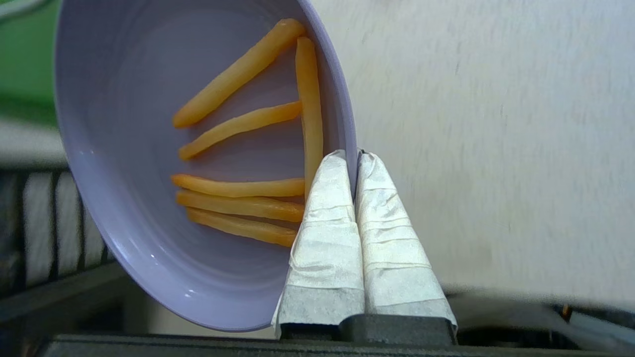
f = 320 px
- the spot at pixel (120, 201) depth from viewpoint: 0.202 m
- distance camera to the spot at pixel (150, 277): 0.188 m
- Distance (the spot at pixel (150, 277), the spot at pixel (47, 216)): 0.118 m
- the spot at pixel (47, 216) range from camera: 0.236 m
- depth order the spot at pixel (143, 119) vs the spot at pixel (518, 280) - farther: The spot at pixel (518, 280)
- viewer distance to the spot at pixel (116, 48): 0.179 m
- distance from camera to the spot at pixel (18, 298): 0.210 m
